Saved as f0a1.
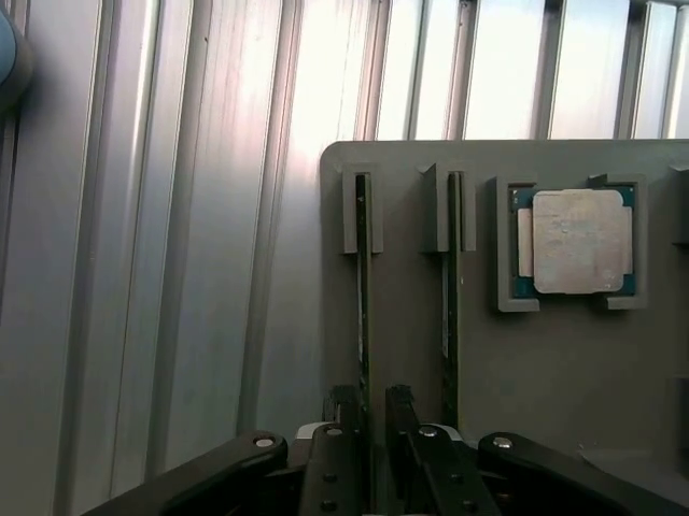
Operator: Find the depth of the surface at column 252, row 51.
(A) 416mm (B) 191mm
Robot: B
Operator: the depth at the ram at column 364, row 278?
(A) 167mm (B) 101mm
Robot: A
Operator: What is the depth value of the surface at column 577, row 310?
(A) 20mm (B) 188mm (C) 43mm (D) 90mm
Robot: B
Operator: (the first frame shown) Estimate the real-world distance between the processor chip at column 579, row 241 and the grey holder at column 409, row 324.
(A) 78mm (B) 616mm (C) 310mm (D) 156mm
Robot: A
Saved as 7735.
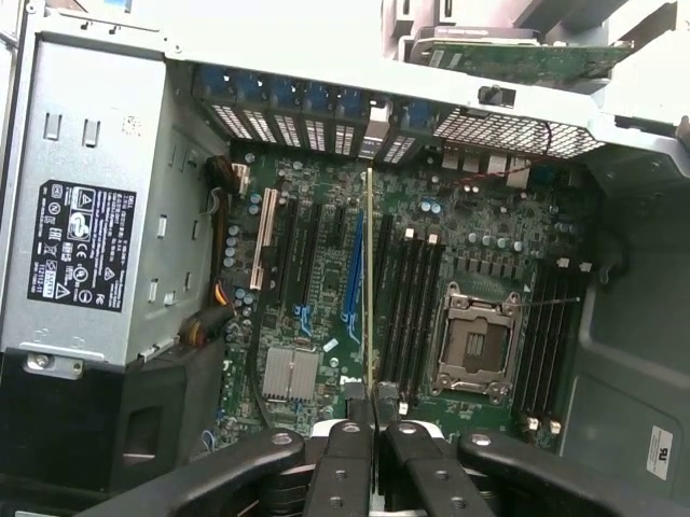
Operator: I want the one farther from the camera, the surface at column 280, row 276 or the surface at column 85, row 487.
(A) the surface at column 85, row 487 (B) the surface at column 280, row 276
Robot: B
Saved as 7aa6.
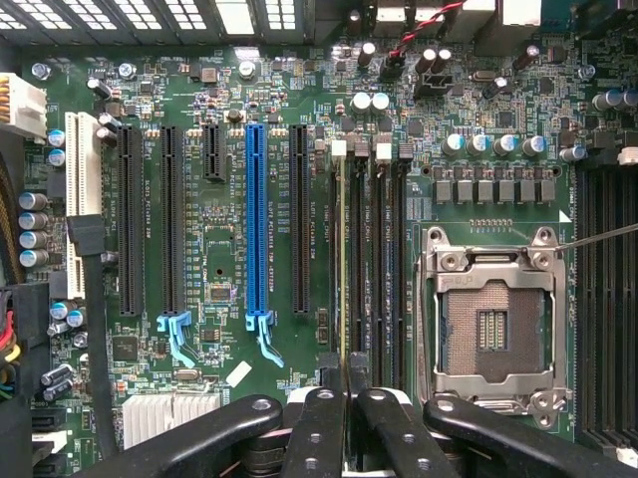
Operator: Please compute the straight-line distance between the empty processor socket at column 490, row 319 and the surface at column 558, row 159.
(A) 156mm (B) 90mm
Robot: B
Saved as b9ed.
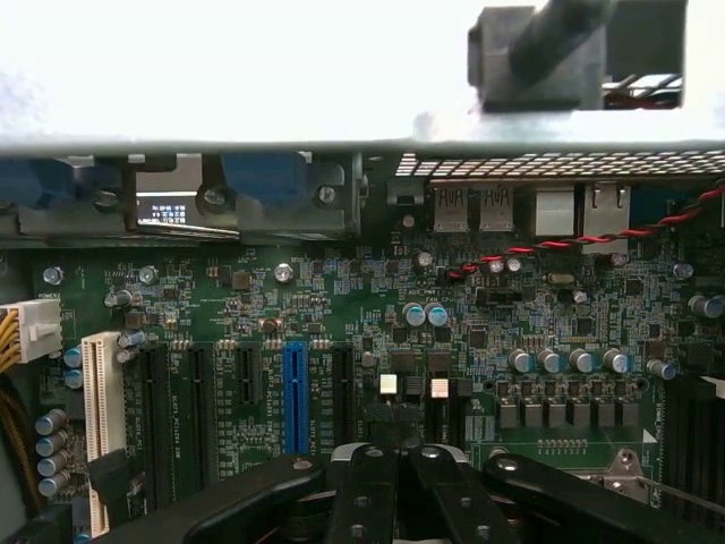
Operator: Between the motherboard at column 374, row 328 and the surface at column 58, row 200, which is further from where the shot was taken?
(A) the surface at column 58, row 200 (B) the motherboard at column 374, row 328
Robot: B
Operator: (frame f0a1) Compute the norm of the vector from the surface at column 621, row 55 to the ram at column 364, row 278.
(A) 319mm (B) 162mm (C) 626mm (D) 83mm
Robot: B
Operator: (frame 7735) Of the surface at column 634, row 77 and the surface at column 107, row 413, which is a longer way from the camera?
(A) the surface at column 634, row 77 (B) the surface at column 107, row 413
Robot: A
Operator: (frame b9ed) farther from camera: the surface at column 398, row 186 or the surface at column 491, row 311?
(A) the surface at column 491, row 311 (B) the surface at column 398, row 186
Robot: A
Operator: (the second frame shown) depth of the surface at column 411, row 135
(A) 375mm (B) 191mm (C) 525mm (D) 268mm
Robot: D
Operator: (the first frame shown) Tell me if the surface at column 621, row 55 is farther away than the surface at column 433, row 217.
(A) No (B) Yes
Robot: B
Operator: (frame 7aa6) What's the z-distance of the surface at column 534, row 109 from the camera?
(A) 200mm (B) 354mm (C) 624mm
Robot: A
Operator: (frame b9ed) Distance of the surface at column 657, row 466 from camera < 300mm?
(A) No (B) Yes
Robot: B
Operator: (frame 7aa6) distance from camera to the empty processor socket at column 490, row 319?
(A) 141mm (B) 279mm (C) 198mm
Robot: C
